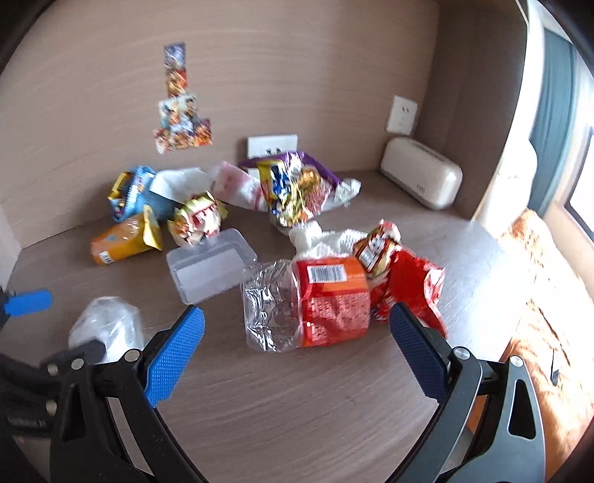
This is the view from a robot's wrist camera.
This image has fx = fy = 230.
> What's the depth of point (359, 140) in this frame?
About 16.4 inches.
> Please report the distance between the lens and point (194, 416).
The camera is 4.9 inches from point (194, 416).
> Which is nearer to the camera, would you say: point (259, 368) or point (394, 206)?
point (259, 368)
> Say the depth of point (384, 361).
Roughly 7.0 inches.
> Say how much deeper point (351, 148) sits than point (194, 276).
It's 7.9 inches farther away.
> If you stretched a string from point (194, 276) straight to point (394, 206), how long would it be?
approx 13.5 inches
